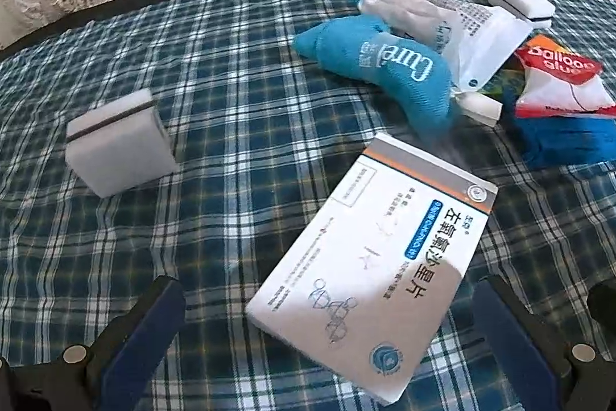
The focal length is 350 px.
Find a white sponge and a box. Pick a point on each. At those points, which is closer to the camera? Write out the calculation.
White sponge: at (122, 143), depth ≈ 14.8 cm
Box: at (375, 260), depth ≈ 12.8 cm
Depths: 12.8 < 14.8
Closer: box
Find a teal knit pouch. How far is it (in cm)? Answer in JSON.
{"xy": [386, 66], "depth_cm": 18.2}
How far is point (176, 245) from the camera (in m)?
0.156
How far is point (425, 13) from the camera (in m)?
0.201
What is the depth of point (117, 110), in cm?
15.1
